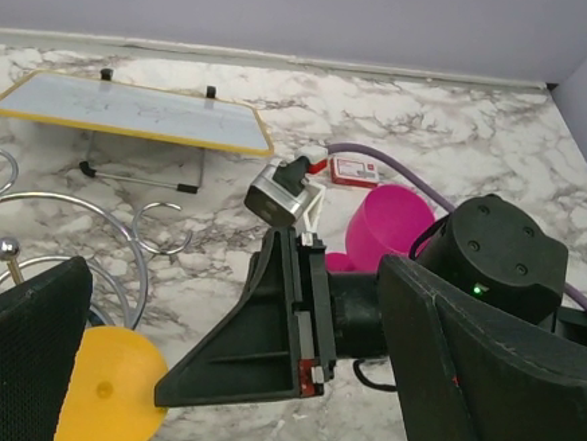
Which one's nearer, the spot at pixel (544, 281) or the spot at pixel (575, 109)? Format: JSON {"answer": "spot at pixel (544, 281)"}
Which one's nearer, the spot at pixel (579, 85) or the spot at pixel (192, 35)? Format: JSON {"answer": "spot at pixel (192, 35)"}
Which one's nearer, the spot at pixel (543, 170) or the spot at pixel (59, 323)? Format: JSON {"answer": "spot at pixel (59, 323)"}
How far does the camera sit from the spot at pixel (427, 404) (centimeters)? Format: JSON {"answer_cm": 11.3}
